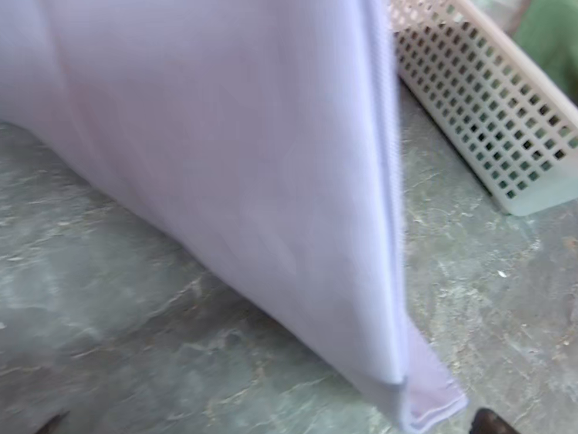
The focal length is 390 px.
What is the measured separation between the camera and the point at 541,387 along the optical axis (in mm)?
286

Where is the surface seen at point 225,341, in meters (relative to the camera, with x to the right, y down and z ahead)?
(-0.034, 0.060, 0.207)

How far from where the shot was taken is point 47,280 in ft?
0.609

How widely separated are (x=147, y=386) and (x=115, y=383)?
0.045 feet

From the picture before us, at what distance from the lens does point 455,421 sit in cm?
24.1

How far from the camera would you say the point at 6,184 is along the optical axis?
0.658ft

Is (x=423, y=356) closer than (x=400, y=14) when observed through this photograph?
Yes

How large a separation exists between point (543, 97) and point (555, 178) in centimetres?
6.2

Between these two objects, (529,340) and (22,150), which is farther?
(529,340)

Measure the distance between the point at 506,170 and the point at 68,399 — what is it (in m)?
0.362

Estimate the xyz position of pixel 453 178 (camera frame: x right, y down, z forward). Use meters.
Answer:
(0.155, -0.035, 0.382)

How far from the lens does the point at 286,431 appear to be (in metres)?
0.196

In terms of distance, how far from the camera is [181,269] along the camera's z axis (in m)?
0.217

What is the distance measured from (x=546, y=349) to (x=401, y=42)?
0.965ft

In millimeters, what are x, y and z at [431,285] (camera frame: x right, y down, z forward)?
(103, 46, 294)

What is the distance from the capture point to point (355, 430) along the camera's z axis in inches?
8.34

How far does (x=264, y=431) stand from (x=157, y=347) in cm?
6.4

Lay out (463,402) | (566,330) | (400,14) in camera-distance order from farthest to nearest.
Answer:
(400,14) > (566,330) > (463,402)

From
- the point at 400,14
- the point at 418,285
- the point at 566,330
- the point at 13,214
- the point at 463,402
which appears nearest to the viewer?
the point at 13,214

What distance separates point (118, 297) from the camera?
196 mm

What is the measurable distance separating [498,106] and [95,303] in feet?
1.109

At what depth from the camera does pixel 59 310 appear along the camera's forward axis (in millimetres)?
181

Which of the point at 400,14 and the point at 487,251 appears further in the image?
the point at 400,14
